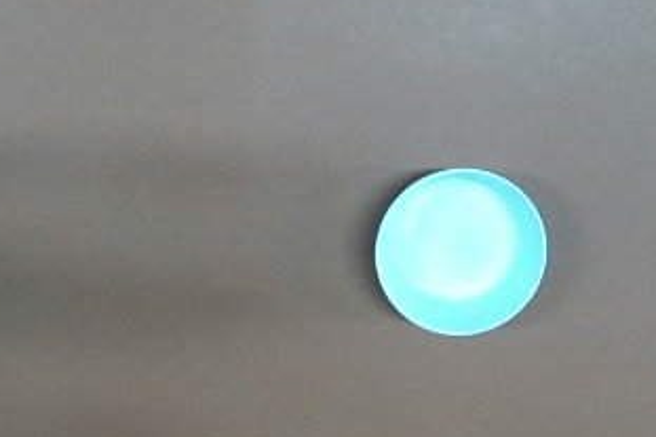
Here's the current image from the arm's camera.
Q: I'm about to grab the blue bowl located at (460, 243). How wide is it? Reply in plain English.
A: Approximately 0.119 m.
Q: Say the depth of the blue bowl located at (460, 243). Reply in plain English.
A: Roughly 0.601 m.
